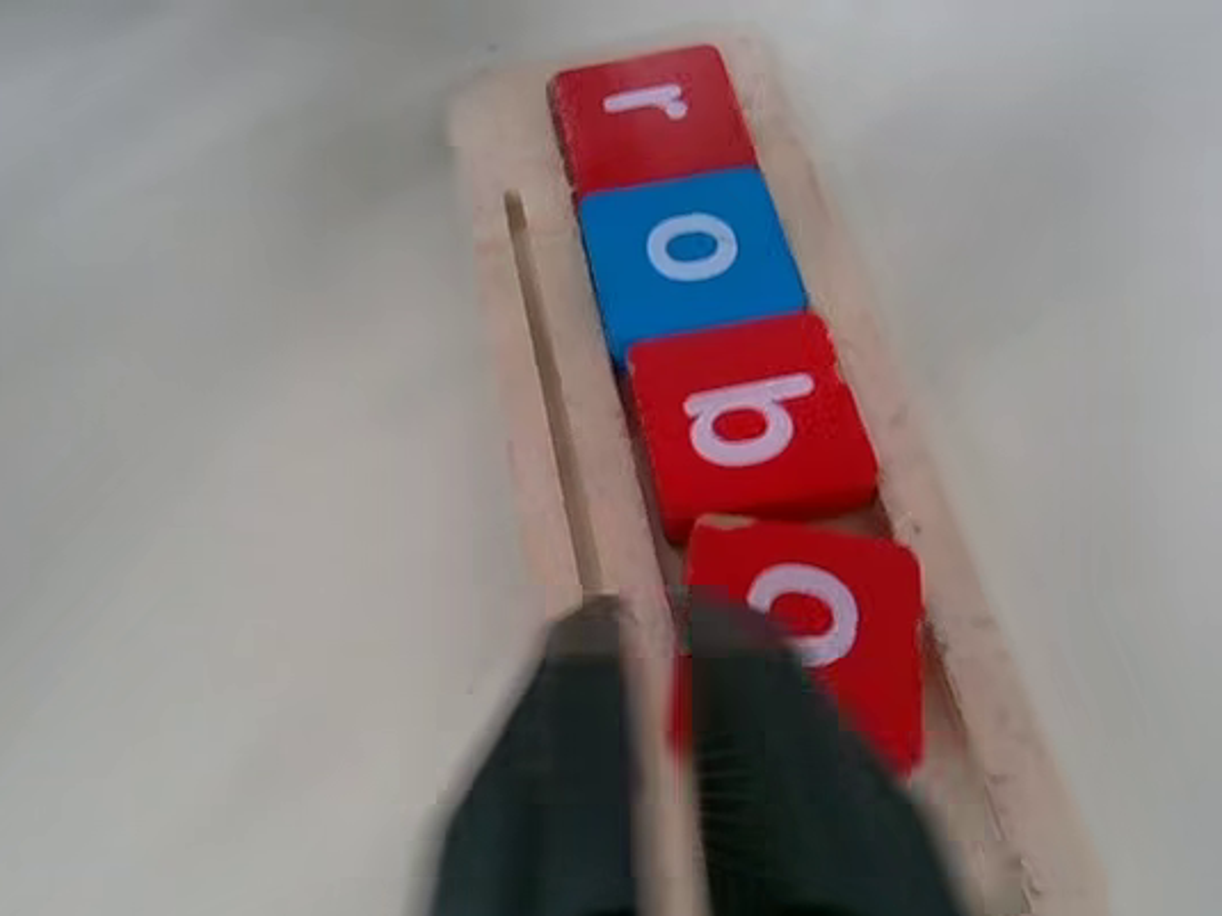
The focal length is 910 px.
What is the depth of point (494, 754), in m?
0.07
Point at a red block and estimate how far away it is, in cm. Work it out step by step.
Position in the image: (656, 115)
Edges: (560, 136), (737, 103)
Span in pixels = √((737 − 560)² + (136 − 103)²) = 180 px
Physical span ≈ 3.2 cm
Distance from the camera = focal length × physical span / span in pixels = 910 × 3.2 / 180 = 16.2 cm
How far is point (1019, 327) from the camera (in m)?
0.14
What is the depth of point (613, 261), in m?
0.14
